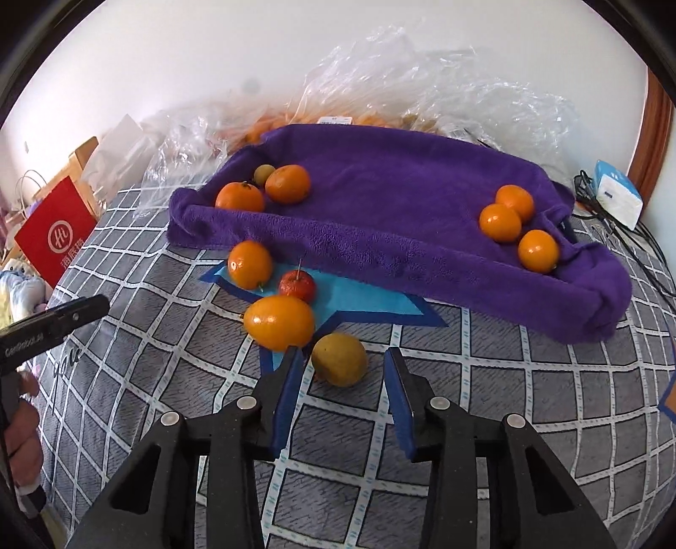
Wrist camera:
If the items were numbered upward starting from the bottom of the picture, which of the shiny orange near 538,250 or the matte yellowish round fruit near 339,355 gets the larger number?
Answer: the shiny orange
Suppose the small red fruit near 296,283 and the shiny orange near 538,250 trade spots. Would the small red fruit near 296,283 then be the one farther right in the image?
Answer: yes
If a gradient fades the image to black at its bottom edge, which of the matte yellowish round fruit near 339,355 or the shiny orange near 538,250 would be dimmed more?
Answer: the matte yellowish round fruit
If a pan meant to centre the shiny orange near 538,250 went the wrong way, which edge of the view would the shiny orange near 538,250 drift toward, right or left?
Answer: right
